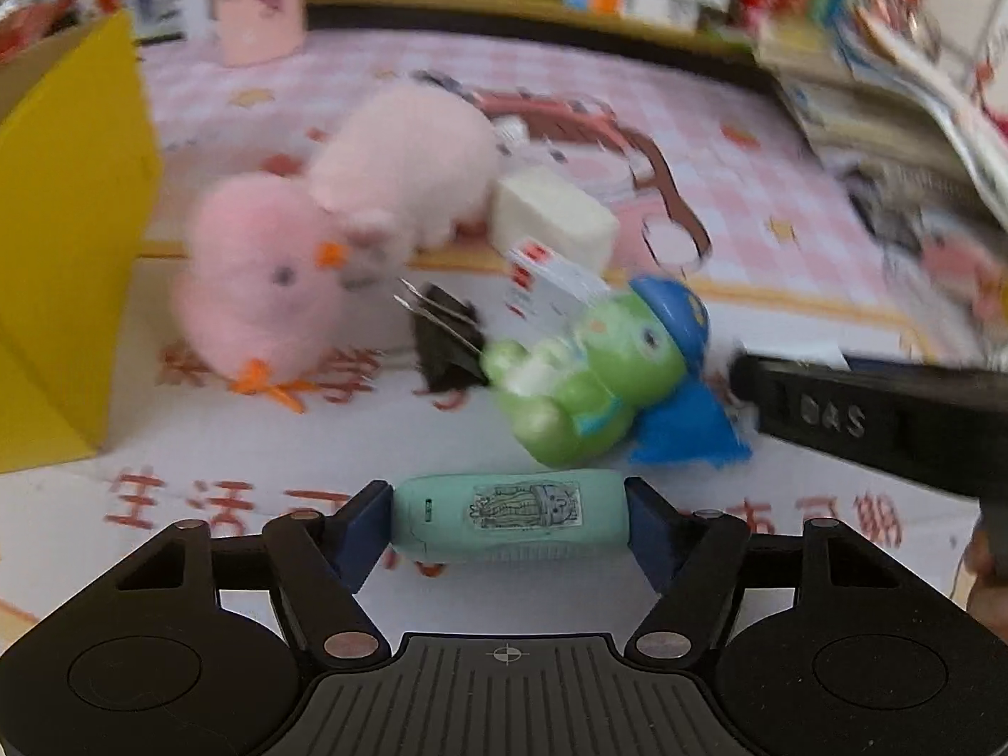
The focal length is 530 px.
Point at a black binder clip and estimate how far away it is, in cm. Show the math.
Position in the image: (446, 336)
Edge pixels: (430, 281), (464, 390)
Size in the image = √((464 - 430)² + (390 - 281)²) = 114 px
True size ≈ 4.7 cm
Distance = focal length · true size / size in the image = 530 · 4.7 / 114 = 21.9 cm
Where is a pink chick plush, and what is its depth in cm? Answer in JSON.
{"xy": [258, 275], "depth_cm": 14.1}
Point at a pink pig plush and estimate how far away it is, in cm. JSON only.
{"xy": [407, 162], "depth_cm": 20.2}
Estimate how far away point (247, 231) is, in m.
0.137
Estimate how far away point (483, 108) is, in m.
0.363
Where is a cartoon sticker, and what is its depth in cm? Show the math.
Position in the image: (507, 516)
Edge pixels: (469, 508), (581, 502)
Size in the image = √((581 - 469)² + (508 - 502)²) = 112 px
True size ≈ 2.9 cm
Distance = focal length · true size / size in the image = 530 · 2.9 / 112 = 13.7 cm
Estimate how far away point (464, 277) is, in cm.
24.7
